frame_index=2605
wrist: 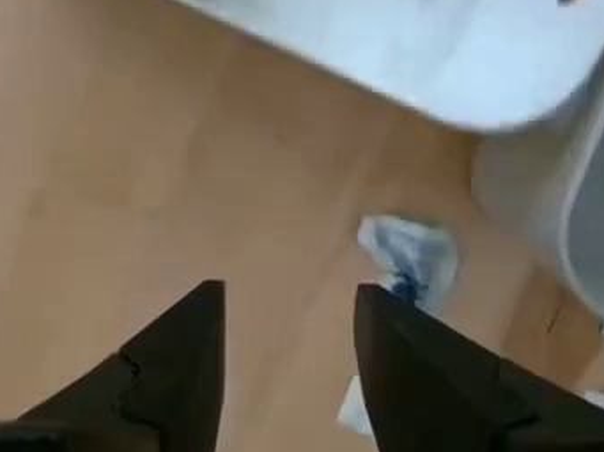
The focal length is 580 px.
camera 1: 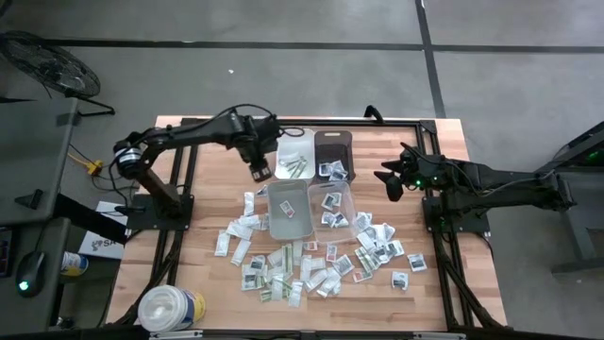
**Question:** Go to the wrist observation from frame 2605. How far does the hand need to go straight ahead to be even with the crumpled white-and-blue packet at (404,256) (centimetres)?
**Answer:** 10.1

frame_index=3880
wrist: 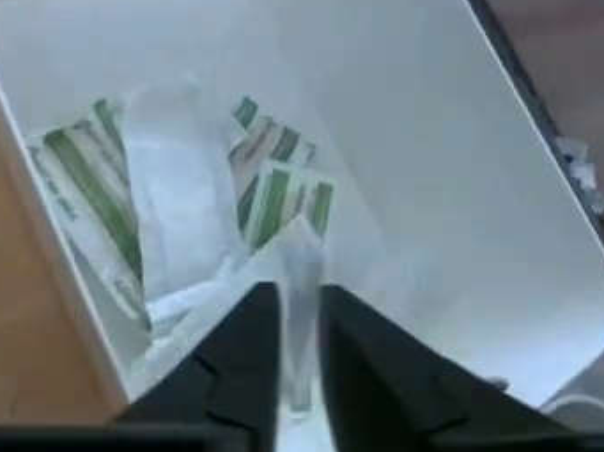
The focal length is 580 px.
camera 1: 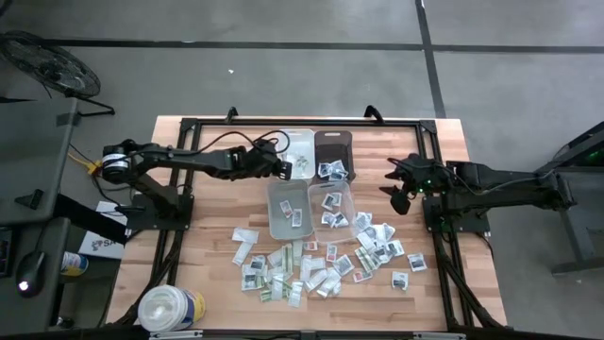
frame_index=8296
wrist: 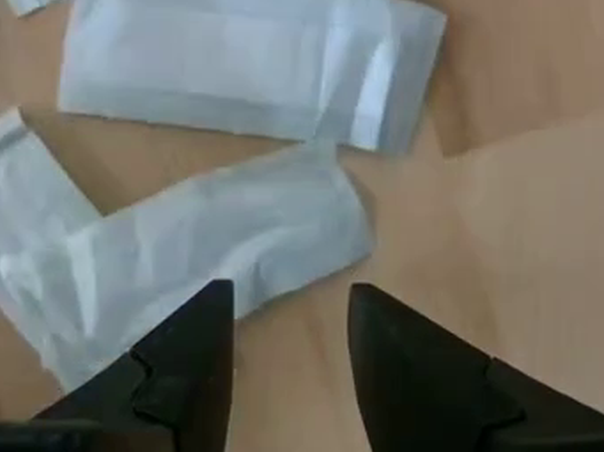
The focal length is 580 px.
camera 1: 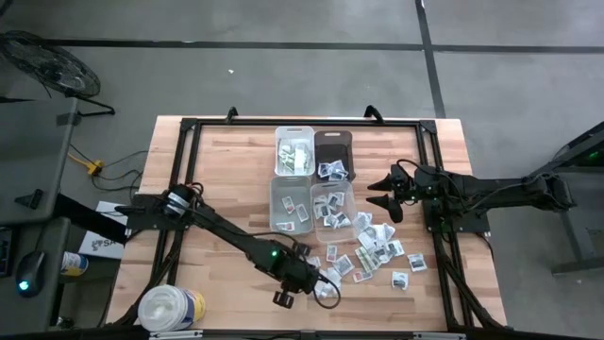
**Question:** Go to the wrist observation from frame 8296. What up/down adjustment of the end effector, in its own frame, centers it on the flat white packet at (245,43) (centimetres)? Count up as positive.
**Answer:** 4.8

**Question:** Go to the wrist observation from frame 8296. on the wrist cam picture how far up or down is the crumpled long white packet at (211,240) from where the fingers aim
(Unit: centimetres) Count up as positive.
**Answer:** 0.6

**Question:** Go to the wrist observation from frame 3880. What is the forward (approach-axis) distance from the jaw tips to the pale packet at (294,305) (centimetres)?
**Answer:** 8.3

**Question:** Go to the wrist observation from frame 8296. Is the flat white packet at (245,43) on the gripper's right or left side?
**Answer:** left

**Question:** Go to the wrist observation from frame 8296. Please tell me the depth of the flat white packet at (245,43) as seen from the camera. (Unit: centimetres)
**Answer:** 13.4

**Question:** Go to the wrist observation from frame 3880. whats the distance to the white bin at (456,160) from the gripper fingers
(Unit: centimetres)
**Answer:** 11.0

